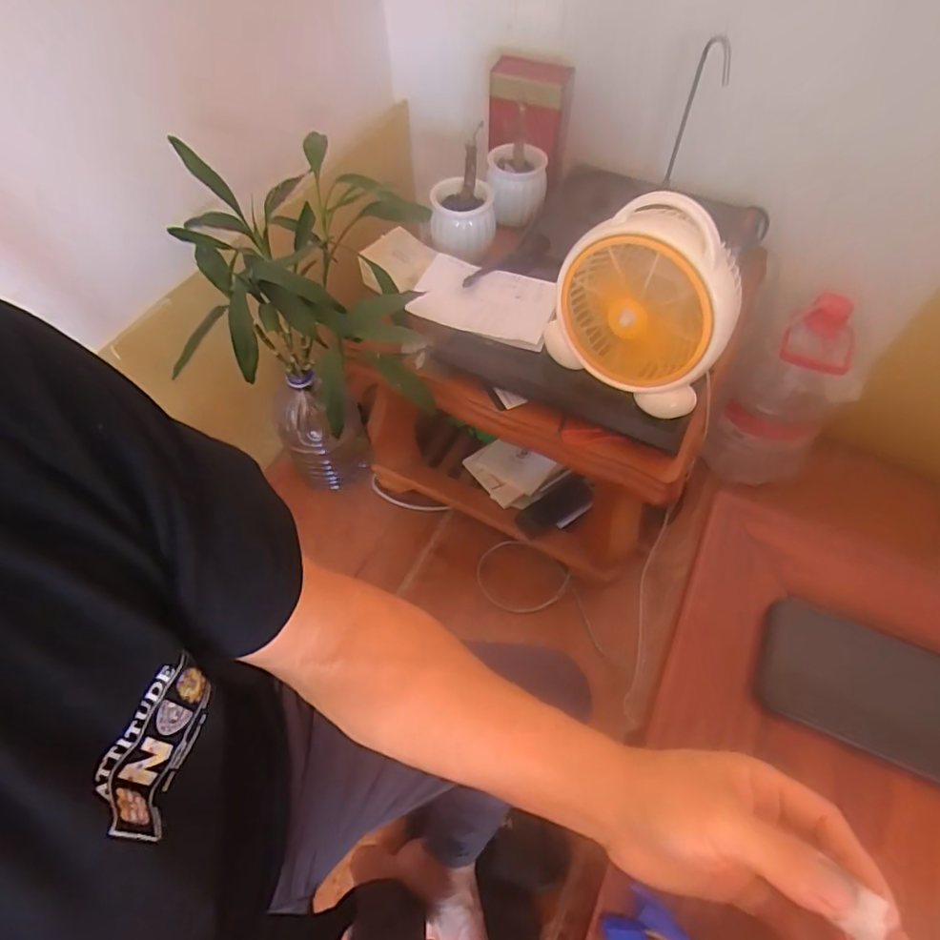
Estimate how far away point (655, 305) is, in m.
0.606
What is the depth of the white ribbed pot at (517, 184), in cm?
100.1
